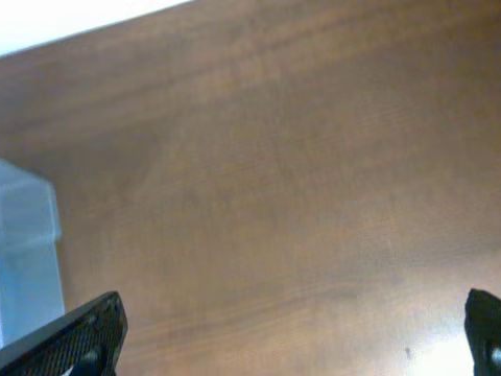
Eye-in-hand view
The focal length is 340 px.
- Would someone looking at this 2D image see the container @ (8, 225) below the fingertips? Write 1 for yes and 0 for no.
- 0
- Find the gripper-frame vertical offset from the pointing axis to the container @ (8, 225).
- 13.2cm down
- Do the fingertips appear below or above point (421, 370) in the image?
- above
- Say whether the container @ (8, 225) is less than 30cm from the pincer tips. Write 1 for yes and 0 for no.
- 0
